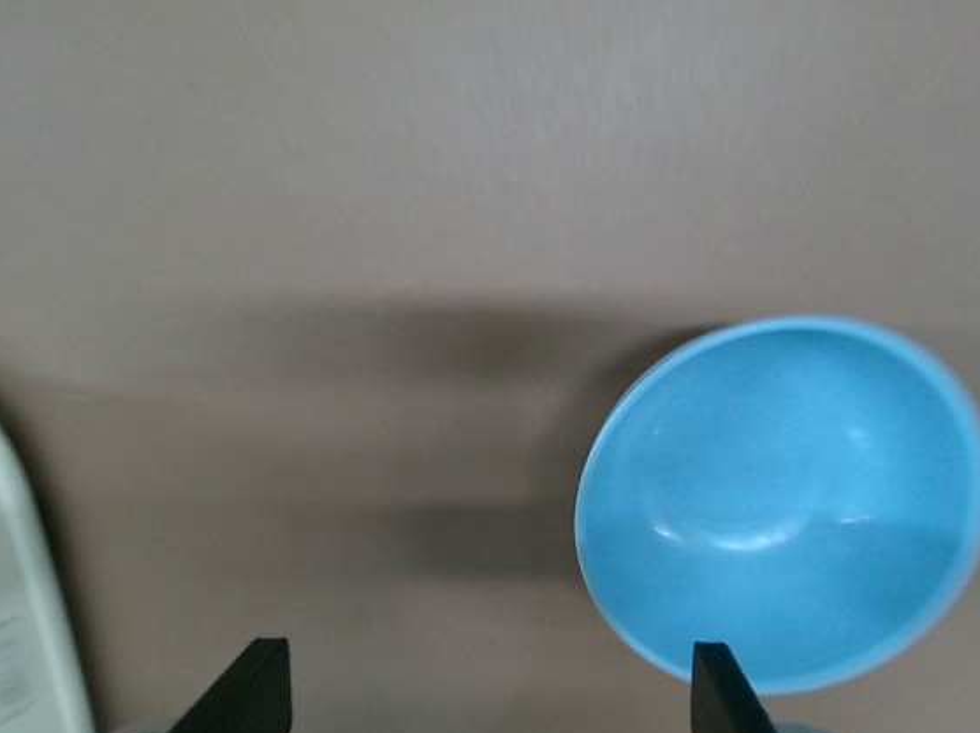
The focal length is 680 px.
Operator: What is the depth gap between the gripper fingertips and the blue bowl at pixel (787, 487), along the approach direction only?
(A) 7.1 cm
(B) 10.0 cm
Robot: (B)
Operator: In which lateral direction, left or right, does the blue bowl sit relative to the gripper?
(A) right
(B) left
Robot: (A)
